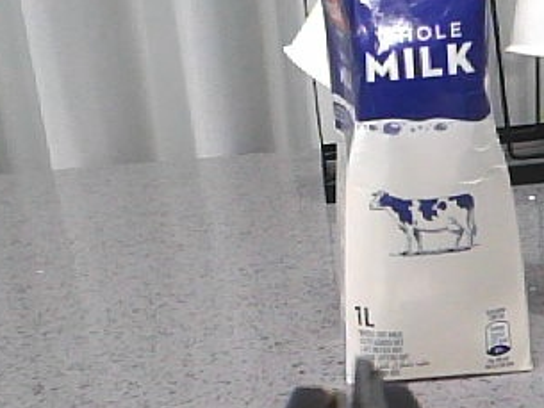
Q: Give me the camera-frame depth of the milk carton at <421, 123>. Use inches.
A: 11.9 inches
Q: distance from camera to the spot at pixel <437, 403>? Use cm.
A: 33.1 centimetres
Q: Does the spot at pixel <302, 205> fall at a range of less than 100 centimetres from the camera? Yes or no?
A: yes
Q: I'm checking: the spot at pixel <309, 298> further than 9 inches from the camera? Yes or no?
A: yes
